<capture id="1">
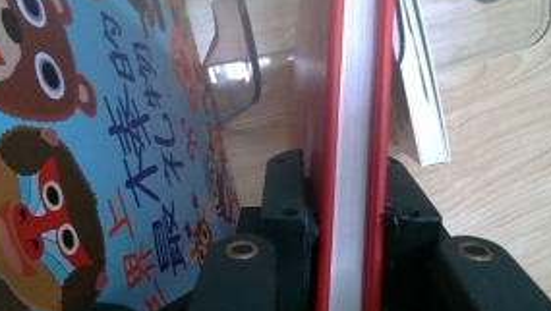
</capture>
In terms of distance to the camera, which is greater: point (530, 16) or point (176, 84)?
Point (530, 16).
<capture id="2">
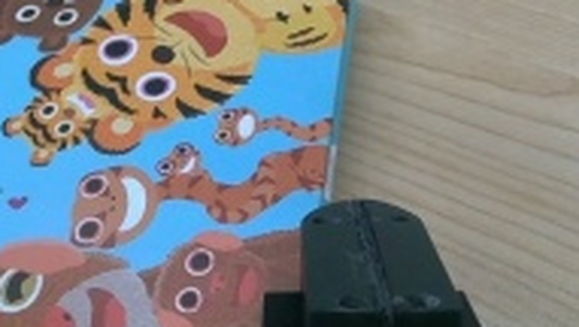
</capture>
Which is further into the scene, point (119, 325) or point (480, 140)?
Point (480, 140).
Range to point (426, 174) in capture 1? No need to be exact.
Roughly 14 inches.
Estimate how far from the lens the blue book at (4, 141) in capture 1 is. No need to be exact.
Roughly 3 inches.
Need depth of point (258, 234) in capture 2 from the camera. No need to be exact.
Roughly 4 inches.
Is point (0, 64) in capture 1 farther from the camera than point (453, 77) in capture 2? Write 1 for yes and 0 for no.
0
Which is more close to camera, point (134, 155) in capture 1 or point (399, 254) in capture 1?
Point (399, 254) in capture 1.
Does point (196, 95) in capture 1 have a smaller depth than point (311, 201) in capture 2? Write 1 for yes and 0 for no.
0
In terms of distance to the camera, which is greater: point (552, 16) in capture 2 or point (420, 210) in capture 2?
Point (552, 16) in capture 2.
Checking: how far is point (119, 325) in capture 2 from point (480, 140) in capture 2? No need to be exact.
Roughly 3 inches.
